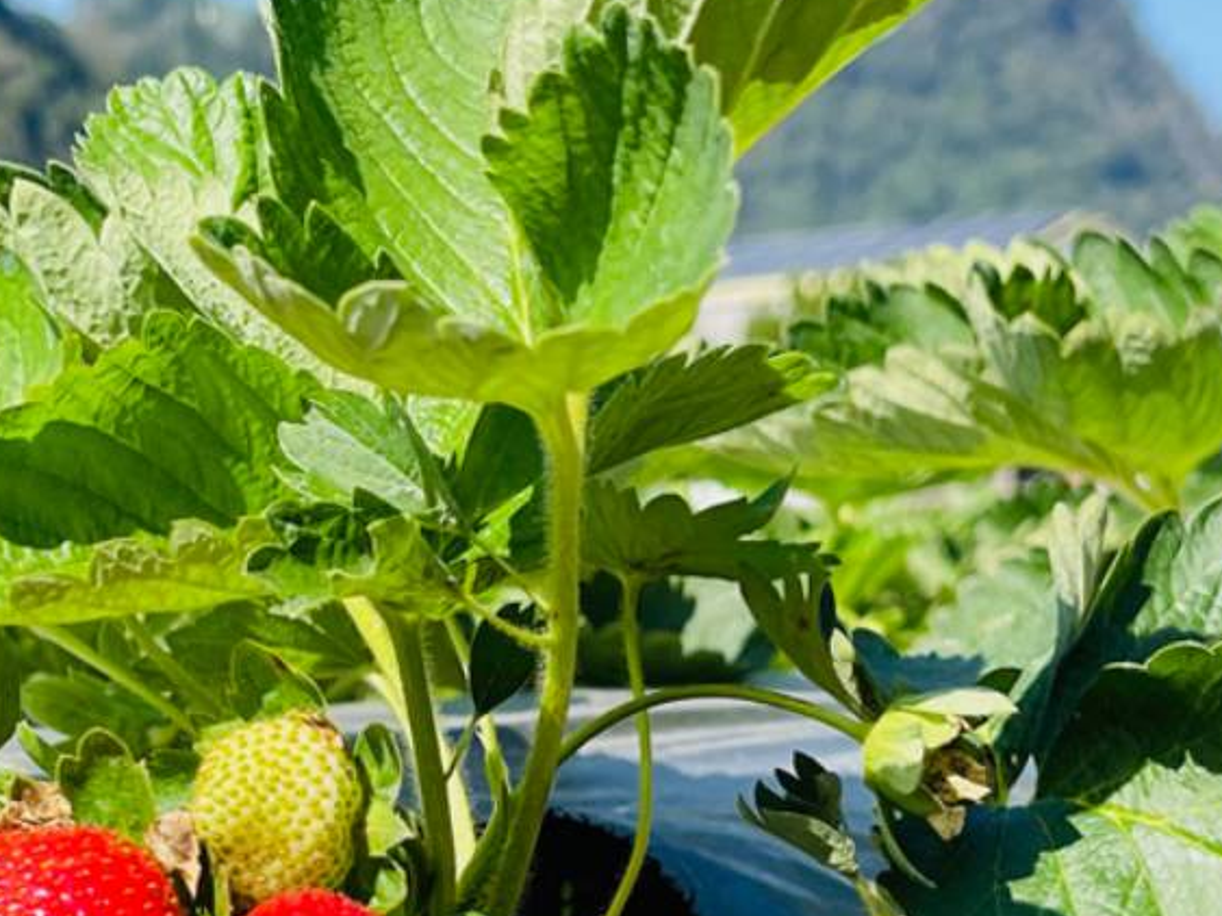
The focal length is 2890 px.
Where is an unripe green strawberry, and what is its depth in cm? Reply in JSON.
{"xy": [278, 804], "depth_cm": 34.7}
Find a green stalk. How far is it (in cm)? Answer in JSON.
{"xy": [554, 656], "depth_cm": 35.3}
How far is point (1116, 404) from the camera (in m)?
0.53
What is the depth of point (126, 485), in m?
0.35
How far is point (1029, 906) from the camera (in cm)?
35.7
